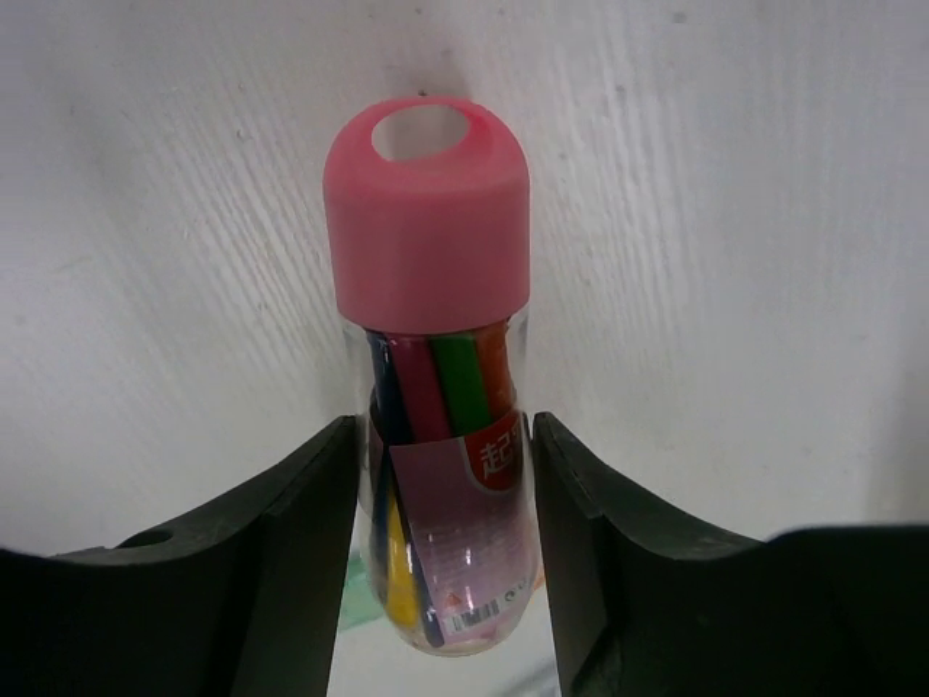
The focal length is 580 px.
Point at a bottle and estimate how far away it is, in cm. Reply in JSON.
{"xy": [427, 231], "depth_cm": 9.8}
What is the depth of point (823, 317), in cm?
16.9
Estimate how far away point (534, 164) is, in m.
0.14
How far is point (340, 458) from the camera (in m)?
0.12
